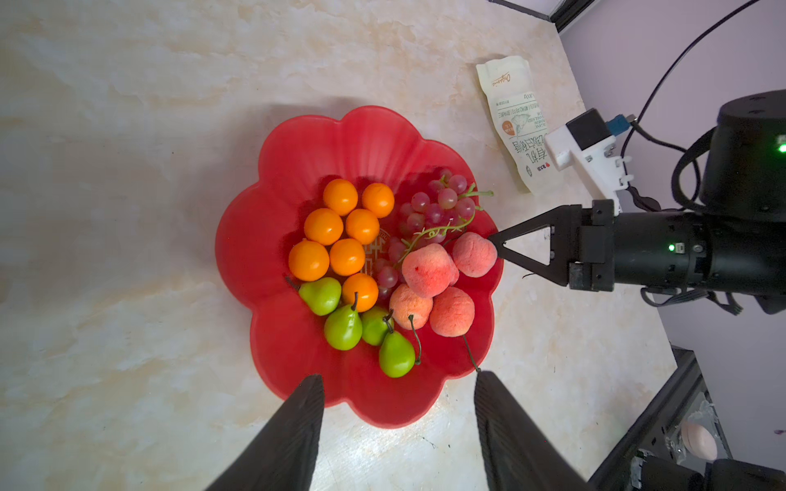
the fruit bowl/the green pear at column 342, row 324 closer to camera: the green pear
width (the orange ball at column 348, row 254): 3.0 cm
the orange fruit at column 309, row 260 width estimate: 3.2 cm
